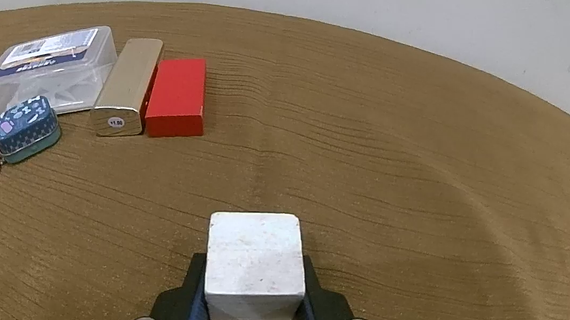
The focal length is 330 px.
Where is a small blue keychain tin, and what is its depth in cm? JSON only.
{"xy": [28, 129], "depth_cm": 14.3}
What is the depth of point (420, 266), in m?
0.13
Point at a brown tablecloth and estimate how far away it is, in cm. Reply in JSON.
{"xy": [416, 155], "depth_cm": 17.0}
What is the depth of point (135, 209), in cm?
13.8
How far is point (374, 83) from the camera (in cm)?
21.5
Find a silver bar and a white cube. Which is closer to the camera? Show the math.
Silver bar: pixel (128, 94), depth ≈ 16.6 cm
White cube: pixel (253, 267), depth ≈ 9.5 cm
Depths: 9.5 < 16.6
Answer: white cube
